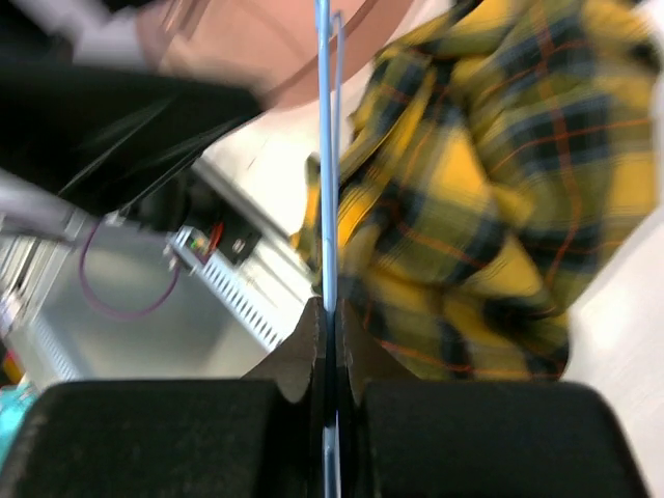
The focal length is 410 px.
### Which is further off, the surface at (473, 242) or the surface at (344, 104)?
My answer is the surface at (344, 104).

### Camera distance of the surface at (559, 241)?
About 33.5cm.

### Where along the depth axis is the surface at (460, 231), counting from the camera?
Around 32.1cm.

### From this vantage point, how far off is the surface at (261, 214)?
Its depth is about 57.2cm.

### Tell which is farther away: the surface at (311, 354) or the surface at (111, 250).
The surface at (111, 250) is the farther one.

